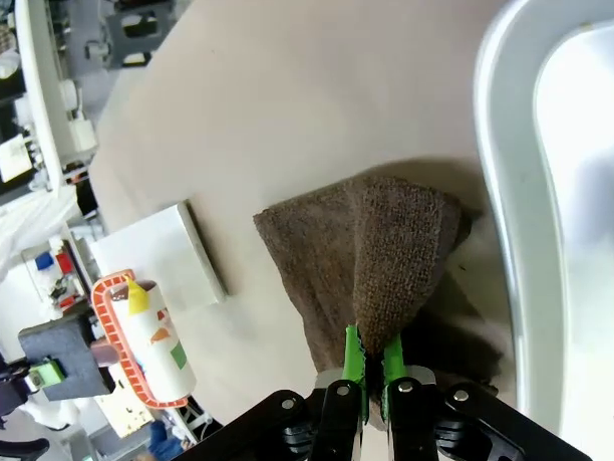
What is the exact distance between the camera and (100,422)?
4.700 meters

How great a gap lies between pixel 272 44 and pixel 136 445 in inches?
232.10

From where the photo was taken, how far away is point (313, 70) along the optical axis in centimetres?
17.3

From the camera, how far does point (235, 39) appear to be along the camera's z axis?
0.668ft

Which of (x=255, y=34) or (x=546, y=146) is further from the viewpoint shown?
(x=255, y=34)

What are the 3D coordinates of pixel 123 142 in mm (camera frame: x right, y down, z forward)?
(-231, -113, 416)

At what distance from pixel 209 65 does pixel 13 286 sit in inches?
234.94

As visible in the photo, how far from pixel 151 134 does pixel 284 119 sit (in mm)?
206

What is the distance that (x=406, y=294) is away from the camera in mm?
128

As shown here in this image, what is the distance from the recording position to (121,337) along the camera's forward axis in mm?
256

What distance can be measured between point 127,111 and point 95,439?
6293mm

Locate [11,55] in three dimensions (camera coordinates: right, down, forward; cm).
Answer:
(-352.5, -214.3, 297.4)

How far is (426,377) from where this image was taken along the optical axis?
10.5 cm

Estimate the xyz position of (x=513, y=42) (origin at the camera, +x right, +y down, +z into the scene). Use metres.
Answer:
(0.062, -0.057, 0.088)

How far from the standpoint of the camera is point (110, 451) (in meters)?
4.343

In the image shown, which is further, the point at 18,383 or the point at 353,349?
the point at 18,383

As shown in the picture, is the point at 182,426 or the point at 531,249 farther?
the point at 182,426

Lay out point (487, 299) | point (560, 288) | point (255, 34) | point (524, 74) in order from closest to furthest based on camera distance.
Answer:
point (524, 74), point (560, 288), point (487, 299), point (255, 34)

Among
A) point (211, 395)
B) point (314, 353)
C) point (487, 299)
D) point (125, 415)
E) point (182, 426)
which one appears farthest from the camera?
point (125, 415)

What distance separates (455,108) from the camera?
131 millimetres

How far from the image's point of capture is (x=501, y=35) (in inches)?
3.39

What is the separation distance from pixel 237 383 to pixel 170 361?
0.220 metres

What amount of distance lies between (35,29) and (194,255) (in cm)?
158.7
